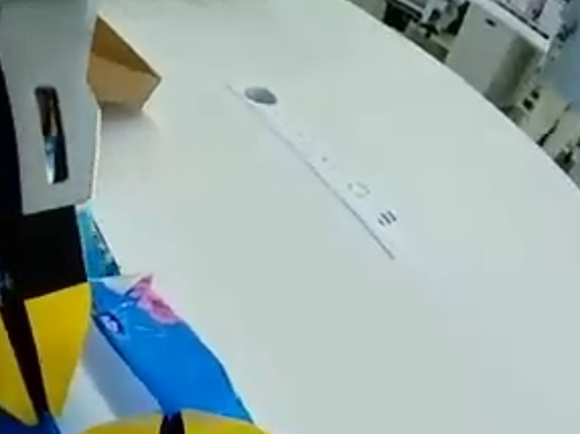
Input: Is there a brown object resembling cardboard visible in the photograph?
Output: Yes, there is.
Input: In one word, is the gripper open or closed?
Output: Open
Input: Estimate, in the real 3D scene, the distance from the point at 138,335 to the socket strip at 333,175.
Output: Approx. 319 mm
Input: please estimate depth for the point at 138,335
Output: Approx. 146 mm
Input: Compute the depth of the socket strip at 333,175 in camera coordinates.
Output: Approx. 436 mm
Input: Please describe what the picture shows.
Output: The picture shows a gripper with yellow fingers near a crinkled blue and pink item, above a large white table with a white strip set on its surface and a brown object resembling cardboard nearby.
